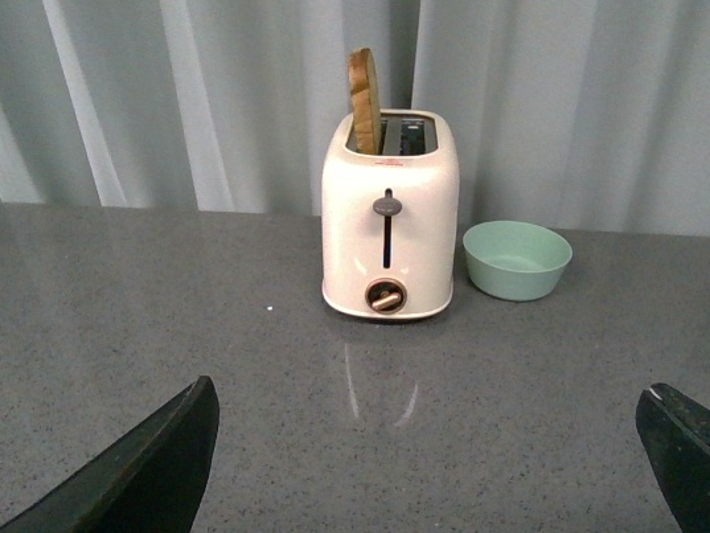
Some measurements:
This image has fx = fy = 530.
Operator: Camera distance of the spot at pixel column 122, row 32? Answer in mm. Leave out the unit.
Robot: 684
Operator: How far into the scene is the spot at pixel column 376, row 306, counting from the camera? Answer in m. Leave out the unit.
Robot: 0.496
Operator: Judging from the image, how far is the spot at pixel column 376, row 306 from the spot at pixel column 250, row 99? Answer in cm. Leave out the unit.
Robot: 36.7
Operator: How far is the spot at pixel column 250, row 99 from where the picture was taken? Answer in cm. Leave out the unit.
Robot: 70.8
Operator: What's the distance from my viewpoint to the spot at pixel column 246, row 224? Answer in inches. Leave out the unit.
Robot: 29.8
